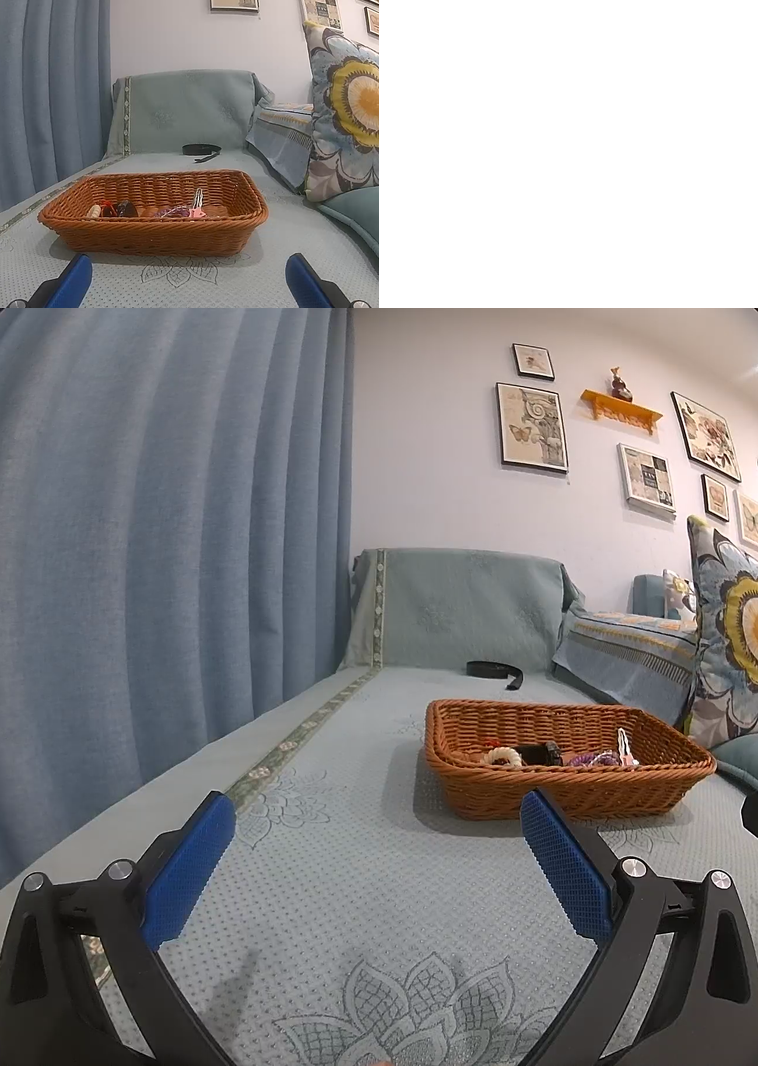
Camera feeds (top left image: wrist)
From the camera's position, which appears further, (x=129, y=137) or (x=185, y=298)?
(x=129, y=137)

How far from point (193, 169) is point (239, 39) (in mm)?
1006

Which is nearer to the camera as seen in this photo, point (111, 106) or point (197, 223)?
point (197, 223)

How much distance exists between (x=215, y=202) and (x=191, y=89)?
954mm

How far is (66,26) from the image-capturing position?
85.4cm

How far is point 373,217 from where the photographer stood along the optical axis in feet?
0.897

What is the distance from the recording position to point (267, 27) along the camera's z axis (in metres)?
1.309

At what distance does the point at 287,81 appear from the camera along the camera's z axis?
4.460 feet

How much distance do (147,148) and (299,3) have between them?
136.8 centimetres

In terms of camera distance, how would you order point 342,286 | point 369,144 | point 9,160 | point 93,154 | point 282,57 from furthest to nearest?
1. point 282,57
2. point 93,154
3. point 9,160
4. point 369,144
5. point 342,286

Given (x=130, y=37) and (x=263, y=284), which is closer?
(x=263, y=284)

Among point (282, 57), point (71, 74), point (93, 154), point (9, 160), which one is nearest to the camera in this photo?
point (9, 160)

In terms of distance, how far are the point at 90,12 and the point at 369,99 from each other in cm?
137.3

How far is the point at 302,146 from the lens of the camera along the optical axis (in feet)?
1.822

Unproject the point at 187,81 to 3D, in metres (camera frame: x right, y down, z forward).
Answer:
(-0.015, -0.389, 1.261)

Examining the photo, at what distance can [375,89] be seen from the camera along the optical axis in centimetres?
34.2

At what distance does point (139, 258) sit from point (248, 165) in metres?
0.636

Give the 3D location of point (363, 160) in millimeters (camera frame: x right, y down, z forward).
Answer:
(313, -2, 352)

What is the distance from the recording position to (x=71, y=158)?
3.143ft

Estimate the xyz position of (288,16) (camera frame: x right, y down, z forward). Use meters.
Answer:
(0.627, -0.916, 1.282)

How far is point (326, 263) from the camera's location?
0.806 feet

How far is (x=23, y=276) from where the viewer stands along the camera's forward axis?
21.7 centimetres

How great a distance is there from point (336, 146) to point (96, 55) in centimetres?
130.0
